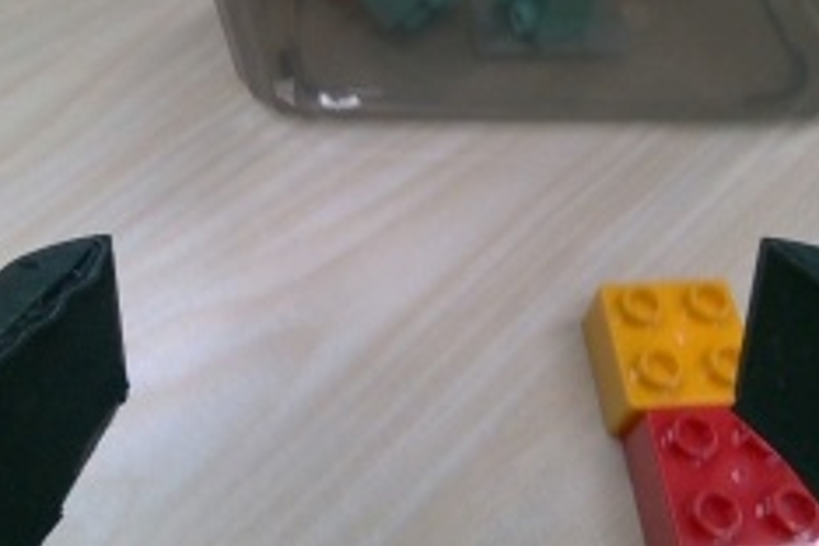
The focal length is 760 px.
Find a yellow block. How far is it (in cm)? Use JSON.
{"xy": [666, 330], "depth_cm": 17.8}
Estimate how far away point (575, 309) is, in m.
0.203
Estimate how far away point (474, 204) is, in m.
0.222
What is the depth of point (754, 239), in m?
0.215
